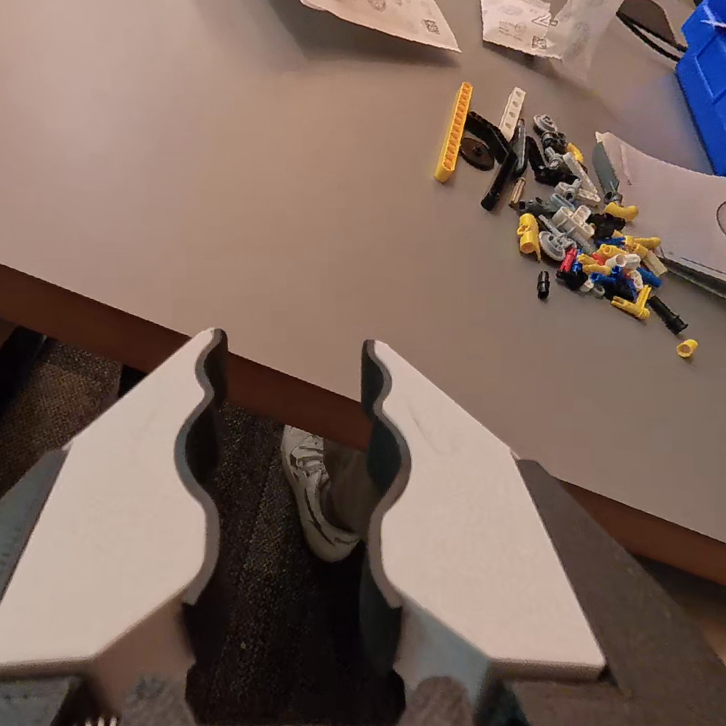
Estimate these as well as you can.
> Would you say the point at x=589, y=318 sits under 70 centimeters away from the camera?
yes
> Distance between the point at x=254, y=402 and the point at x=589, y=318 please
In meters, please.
0.184 meters
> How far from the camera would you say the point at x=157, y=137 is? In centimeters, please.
23.9 centimeters
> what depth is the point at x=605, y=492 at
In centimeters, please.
23.6 centimeters
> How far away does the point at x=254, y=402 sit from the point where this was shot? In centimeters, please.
21.0 centimeters
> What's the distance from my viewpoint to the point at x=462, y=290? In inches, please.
10.6 inches
